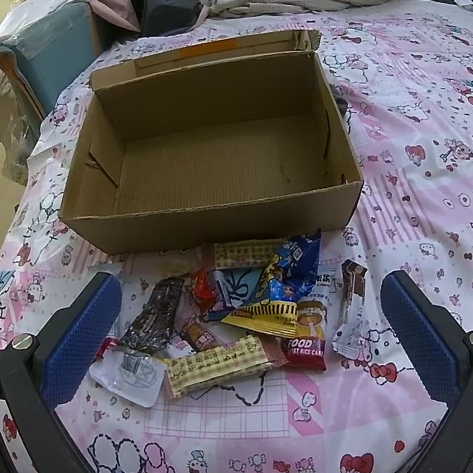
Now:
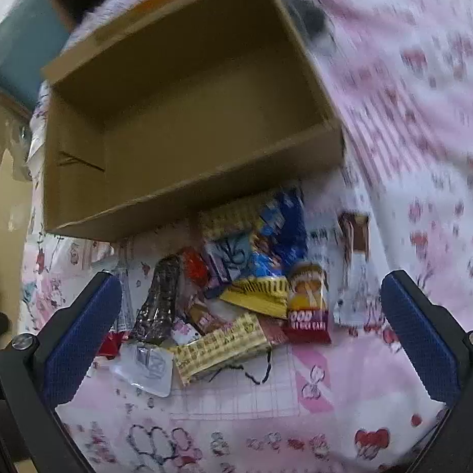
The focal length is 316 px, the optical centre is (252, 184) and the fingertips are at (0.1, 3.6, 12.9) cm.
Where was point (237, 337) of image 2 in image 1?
[239, 355]
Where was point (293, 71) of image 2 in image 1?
[314, 142]
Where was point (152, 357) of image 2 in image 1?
[143, 365]
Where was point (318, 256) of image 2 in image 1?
[321, 295]
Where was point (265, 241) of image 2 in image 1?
[280, 272]
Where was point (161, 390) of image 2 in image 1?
[146, 399]
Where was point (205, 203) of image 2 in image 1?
[215, 238]
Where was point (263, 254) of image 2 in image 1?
[278, 282]
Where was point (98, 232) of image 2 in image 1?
[103, 239]
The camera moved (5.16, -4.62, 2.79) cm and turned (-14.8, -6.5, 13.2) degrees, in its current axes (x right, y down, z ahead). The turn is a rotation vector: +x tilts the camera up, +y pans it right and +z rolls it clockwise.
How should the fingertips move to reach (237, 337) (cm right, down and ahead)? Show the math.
In image 1: (239, 355)
Lens distortion: large, but it mostly cancels out here
Without the rotation = (239, 355) rotated by (14.8, 6.5, -13.2) degrees = (301, 257)
Parallax in y = 257 − 337 = -80 px
Pixels from centre = 257 − 184 = 73 px
Depth = (focal length × move down − pixels from centre × move ahead) ÷ parallax = (316 × (-4.62) − 73 × 2.79) ÷ (-80) = (-1459.92 − 203.67) ÷ (-80) = -1663.59 ÷ (-80) = 20.8 cm
Right of the camera ≈ -1.0 cm
Down from the camera ≈ 11.0 cm
Offset = (right, down, depth) − fingertips = (-1.0, 11.0, 20.8) − (0.1, 3.6, 12.9) = (-1.1, 7.4, 7.9) cm
Between the fingers? no
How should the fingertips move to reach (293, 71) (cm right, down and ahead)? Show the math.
In image 1: (314, 142)
Lens distortion: small
Without the rotation = (314, 142) rotated by (14.8, 6.5, -13.2) degrees = (336, 33)
Parallax in x = 336 − 293 = 43 px
Pixels from centre = 336 − 252 = 84 px
Depth = (focal length × move right − pixels from centre × move ahead) ÷ parallax = (316 × 5.16 − 84 × 2.79) ÷ 43 = (1630.56 − 234.36) ÷ 43 = 1396.2 ÷ 43 = 32.5 cm
Right of the camera ≈ 4.6 cm
Down from the camera ≈ -12.4 cm
Offset = (right, down, depth) − fingertips = (4.6, -12.4, 32.5) − (0.1, 3.6, 12.9) = (4.5, -16.0, 19.6) cm
Between the fingers? no
